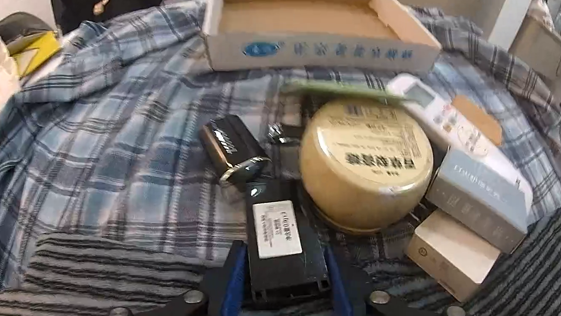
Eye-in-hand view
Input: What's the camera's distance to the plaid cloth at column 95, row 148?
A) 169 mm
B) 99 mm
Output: A
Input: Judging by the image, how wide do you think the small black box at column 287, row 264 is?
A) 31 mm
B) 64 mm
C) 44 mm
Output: A
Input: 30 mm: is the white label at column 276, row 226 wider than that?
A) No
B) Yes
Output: A
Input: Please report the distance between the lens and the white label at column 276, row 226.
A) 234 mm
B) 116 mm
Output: B
